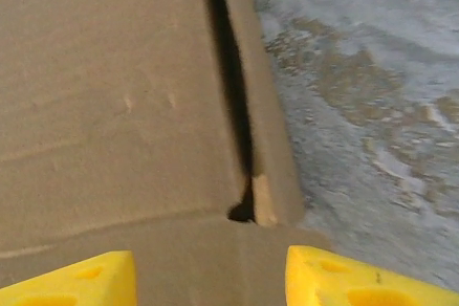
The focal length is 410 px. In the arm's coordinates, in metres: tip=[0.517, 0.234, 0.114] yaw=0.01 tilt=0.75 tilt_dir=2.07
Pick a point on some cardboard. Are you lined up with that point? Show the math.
Cardboard: pixel (75, 107)
Going straight down, the gripper lands at: (256, 250)
Offset right in the image: about -0.069 m
Offset up in the image: about 0.051 m
Image right, in the arm's axes = (cos(yaw), sin(yaw)) = (cos(0.01), sin(0.01)) = (1.000, 0.010)
Image up, in the arm's axes = (-sin(yaw), cos(yaw)) = (-0.010, 1.000)
Move = offset right * image right + offset up * image up = -0.069 * (1.000, 0.010) + 0.051 * (-0.010, 1.000) = (-0.070, 0.050) m
Target = tip + move = (0.517, 0.234) + (-0.070, 0.050) = (0.447, 0.284) m
Distance to move = sqrt((-0.070)^2 + 0.050^2) = 0.086 m
Lined up (within 0.02 m)? 0.086 >= 0.02, so no
